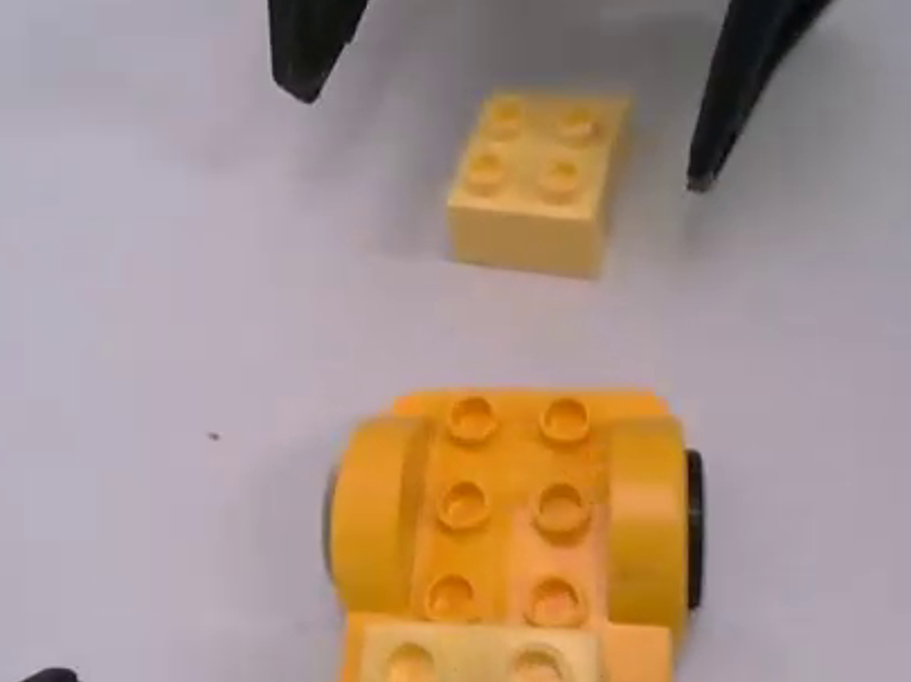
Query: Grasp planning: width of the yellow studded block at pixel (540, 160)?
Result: around 31 mm
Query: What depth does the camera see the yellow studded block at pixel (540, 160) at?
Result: around 185 mm
